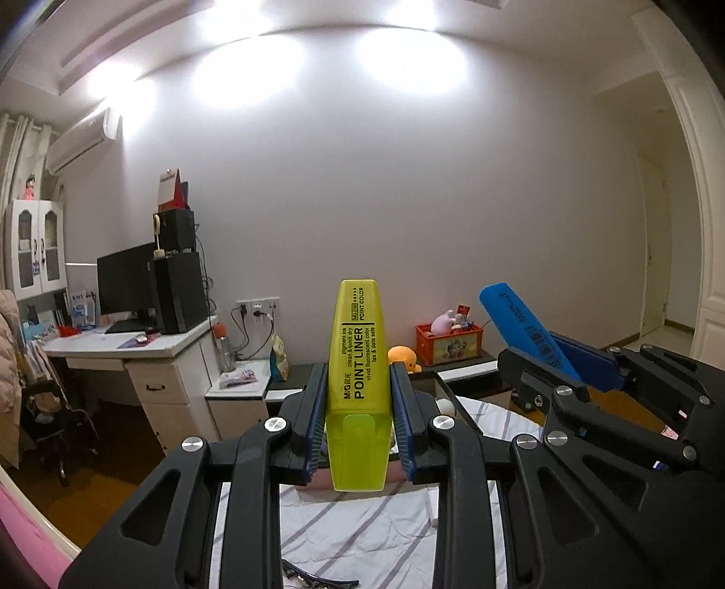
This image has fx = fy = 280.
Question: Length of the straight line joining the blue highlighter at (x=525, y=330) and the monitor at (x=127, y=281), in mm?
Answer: 1732

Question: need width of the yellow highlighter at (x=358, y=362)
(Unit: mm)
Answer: 25

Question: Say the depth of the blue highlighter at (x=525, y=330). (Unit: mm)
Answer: 122

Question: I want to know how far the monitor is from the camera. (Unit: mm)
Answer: 1178

